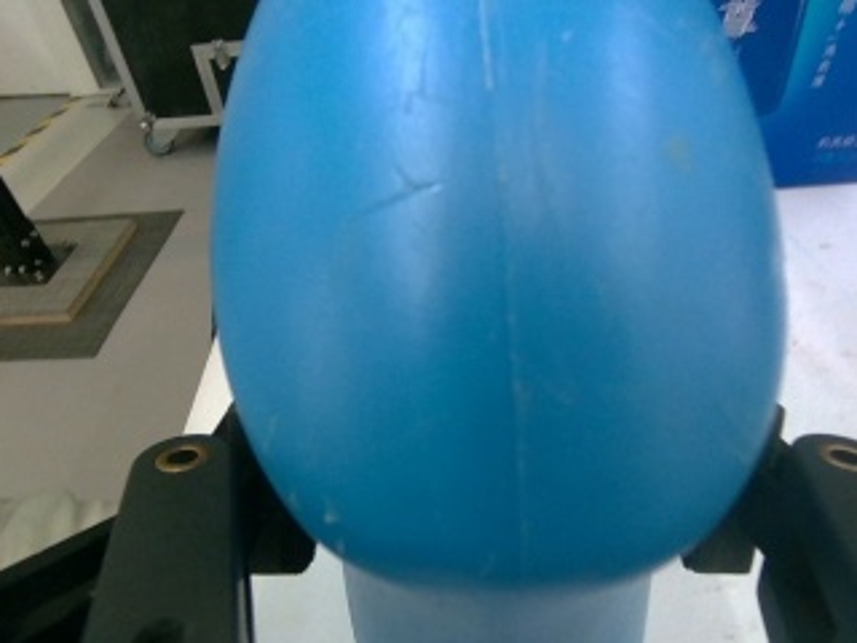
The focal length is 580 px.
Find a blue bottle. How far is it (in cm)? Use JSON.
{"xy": [499, 304], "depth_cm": 5.2}
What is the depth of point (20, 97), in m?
2.521
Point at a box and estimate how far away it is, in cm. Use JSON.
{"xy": [850, 62], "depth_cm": 28.9}
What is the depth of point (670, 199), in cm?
5.3
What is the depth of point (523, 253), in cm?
5.1
